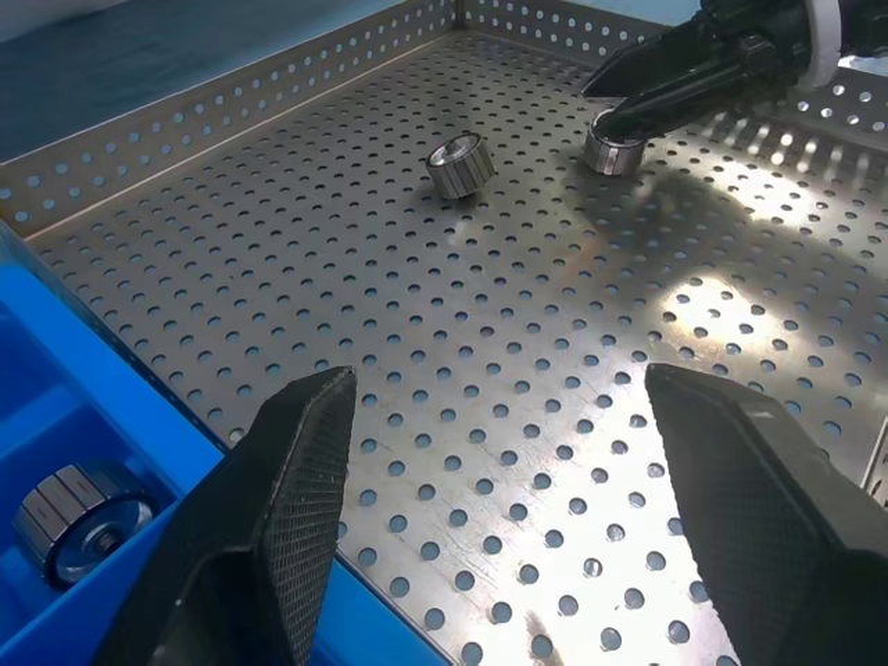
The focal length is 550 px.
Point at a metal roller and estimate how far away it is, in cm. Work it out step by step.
Position in the image: (461, 167)
Edges: (433, 180), (487, 153)
Span in the image = sqrt((487 - 433)^2 + (180 - 153)^2) = 60 px
True span ≈ 3.3 cm
Depth = focal length * true span / span in the image = 550 * 3.3 / 60 = 30.2 cm
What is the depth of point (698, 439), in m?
0.08
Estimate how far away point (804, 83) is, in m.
0.27
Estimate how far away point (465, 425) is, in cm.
21.7
